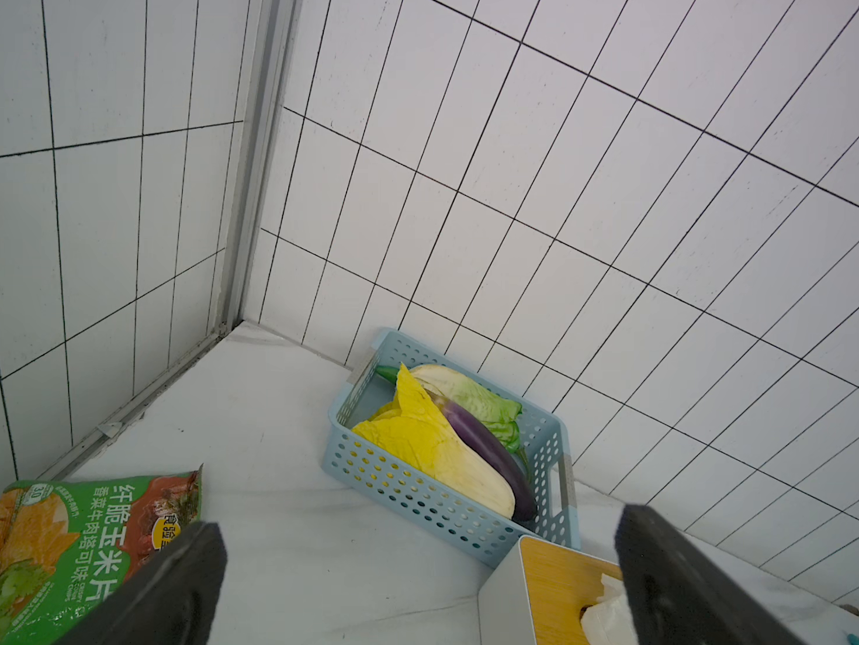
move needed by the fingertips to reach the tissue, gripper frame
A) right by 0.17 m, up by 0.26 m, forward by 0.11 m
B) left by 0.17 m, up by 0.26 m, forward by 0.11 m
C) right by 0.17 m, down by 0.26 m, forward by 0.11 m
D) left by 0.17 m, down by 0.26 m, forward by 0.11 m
C)
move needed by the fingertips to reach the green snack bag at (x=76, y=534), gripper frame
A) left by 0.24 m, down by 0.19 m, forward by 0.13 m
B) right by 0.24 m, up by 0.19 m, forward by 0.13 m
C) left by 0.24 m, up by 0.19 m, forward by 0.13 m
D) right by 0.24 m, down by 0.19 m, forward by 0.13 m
A)
